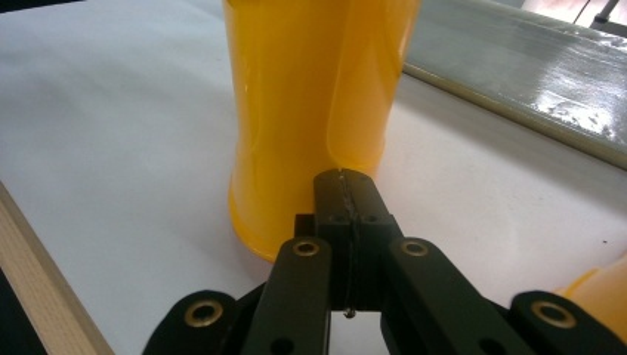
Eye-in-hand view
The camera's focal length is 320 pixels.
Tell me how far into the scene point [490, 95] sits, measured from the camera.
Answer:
247 millimeters
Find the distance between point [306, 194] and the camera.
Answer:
128 millimeters
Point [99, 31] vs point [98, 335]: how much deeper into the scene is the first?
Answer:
168 millimeters
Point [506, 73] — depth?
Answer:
286 millimeters
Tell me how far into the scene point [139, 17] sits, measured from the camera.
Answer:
315 millimeters
